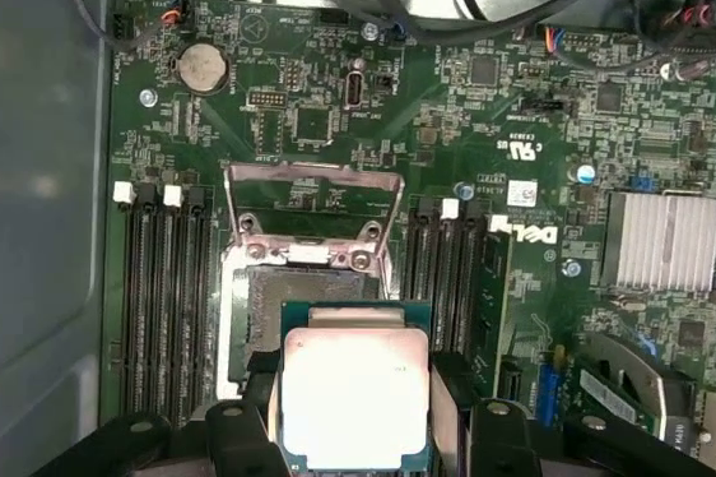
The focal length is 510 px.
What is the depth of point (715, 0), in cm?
21.3
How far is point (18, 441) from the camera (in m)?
0.174
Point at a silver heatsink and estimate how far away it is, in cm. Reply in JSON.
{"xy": [661, 235], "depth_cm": 22.1}
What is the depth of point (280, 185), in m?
0.226
